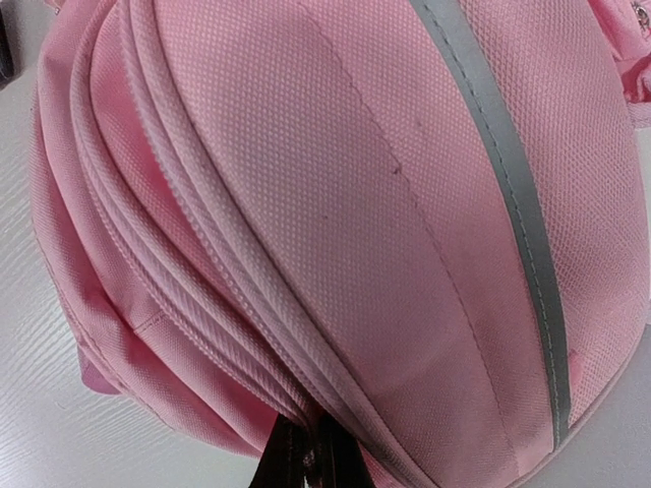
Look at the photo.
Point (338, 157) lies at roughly 76 millimeters from the camera.
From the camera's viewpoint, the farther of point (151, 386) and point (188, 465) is point (188, 465).
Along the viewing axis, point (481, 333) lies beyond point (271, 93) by 27 millimeters.
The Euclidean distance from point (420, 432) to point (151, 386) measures 87 millimeters.
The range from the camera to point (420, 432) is 88 millimeters.
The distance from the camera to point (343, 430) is 77 millimeters.
